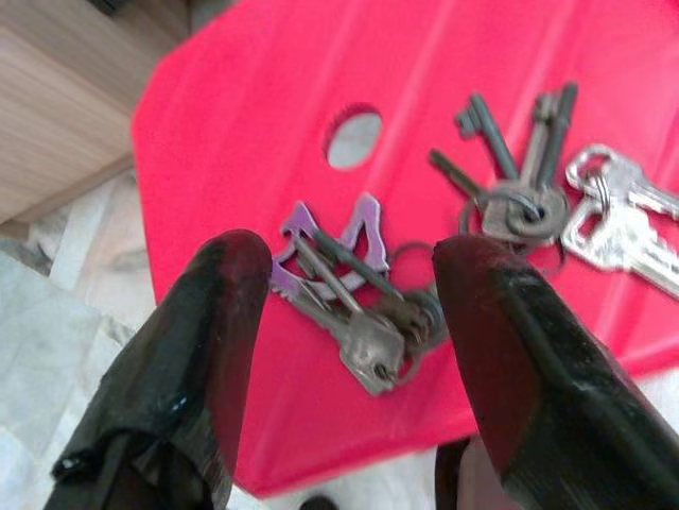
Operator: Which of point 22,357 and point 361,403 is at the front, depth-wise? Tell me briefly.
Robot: Point 361,403, by the look of it.
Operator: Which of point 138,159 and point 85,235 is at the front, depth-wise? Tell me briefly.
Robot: Point 138,159, by the look of it.
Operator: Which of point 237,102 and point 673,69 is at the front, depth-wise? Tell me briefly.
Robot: Point 673,69, by the look of it.
